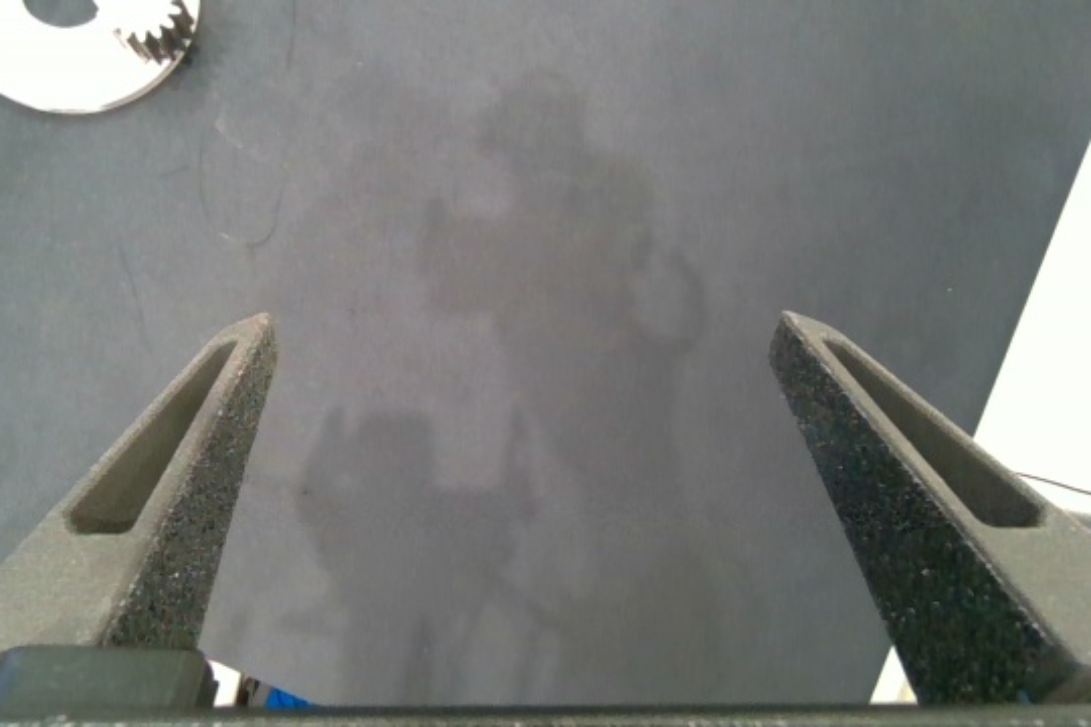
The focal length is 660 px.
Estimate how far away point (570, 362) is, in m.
0.39
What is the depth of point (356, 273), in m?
0.38
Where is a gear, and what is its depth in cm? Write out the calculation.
Position in the image: (156, 37)
Edges: (116, 32), (192, 32)
Apparent span = 192 - 116 = 76 px
Real span ≈ 3.8 cm
Distance from the camera = focal length × real span / apparent span = 660 × 3.8 / 76 = 33.0 cm
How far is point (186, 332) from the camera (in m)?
0.36
